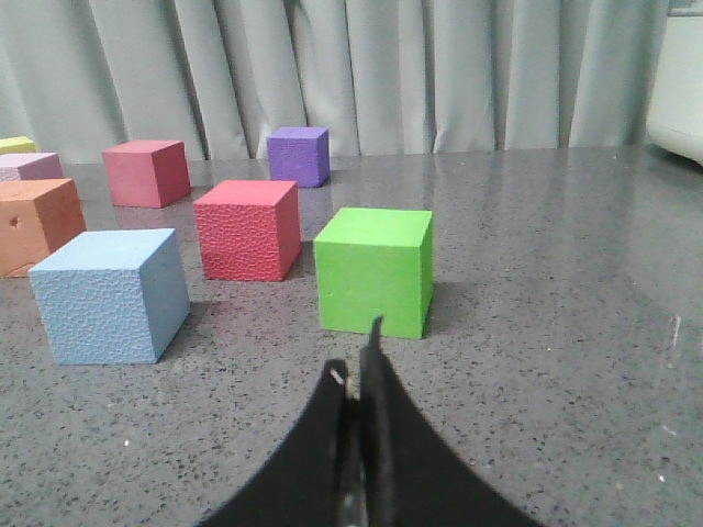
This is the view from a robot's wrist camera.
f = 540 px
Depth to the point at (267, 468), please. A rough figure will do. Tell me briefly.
Looks like 0.07 m.
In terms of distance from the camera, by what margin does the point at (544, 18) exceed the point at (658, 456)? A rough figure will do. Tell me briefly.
Around 0.45 m deeper.
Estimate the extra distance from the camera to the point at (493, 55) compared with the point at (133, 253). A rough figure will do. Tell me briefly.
The point at (493, 55) sits 0.41 m further back.
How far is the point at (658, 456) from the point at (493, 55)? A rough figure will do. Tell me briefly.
About 0.60 m.
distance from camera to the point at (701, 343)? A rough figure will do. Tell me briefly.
0.30 m or so.
